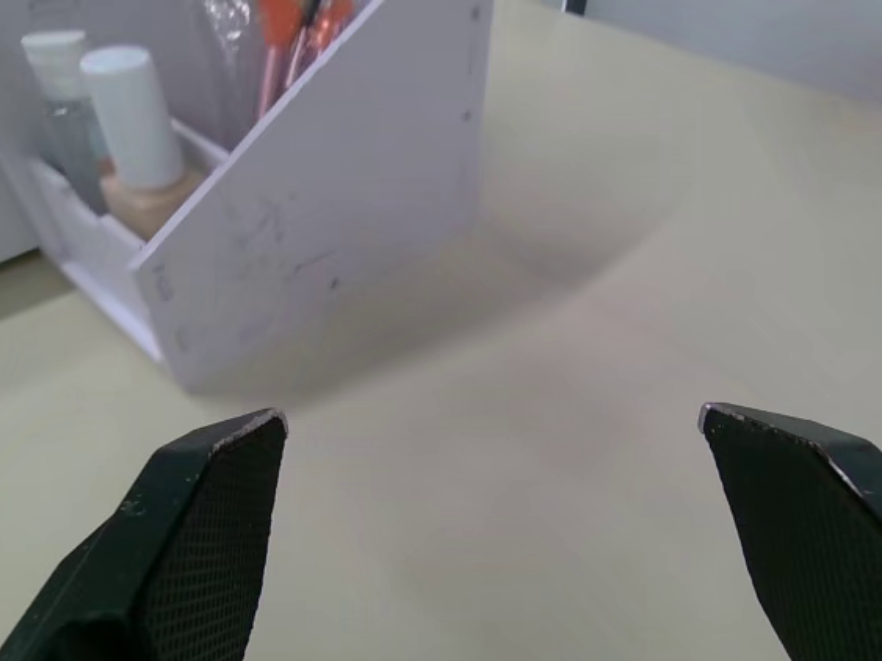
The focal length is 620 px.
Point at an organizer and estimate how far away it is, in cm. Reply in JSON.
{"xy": [289, 191], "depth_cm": 24.8}
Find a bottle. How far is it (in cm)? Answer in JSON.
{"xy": [152, 180], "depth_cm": 23.0}
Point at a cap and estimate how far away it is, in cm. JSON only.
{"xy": [55, 54], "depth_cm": 22.8}
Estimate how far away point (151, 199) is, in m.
0.233
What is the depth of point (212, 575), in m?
0.068
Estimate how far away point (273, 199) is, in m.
0.244
